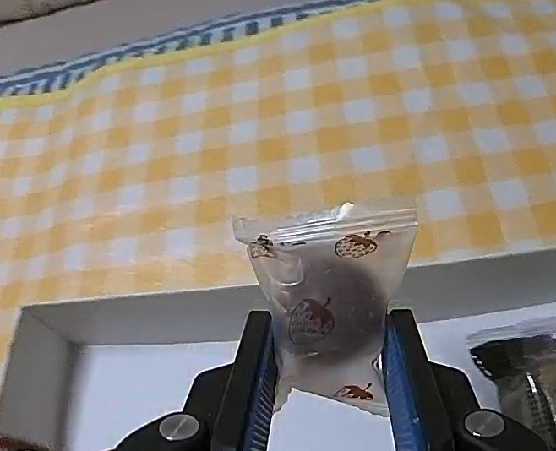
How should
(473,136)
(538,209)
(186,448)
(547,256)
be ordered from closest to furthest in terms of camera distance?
1. (186,448)
2. (547,256)
3. (538,209)
4. (473,136)

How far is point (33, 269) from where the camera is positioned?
1.083 ft

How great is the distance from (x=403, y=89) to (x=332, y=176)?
0.263ft

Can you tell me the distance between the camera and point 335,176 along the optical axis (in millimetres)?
308

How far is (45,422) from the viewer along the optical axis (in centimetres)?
25.1

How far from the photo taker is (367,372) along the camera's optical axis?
122 millimetres

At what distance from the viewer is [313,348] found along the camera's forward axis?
0.403ft

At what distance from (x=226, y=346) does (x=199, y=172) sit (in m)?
0.120

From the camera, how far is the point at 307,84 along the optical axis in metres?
0.351

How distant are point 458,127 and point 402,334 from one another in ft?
0.758

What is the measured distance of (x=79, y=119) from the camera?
1.301 feet

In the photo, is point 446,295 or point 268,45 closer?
point 446,295

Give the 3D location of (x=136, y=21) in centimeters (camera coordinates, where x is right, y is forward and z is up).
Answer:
(-15.3, 50.7, 21.1)

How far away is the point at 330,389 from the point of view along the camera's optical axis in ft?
0.410

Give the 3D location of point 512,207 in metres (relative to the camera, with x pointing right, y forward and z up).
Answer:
(0.130, 0.270, 0.009)

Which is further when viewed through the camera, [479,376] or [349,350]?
[479,376]

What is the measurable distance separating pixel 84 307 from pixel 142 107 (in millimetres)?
183

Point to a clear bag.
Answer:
(329, 289)
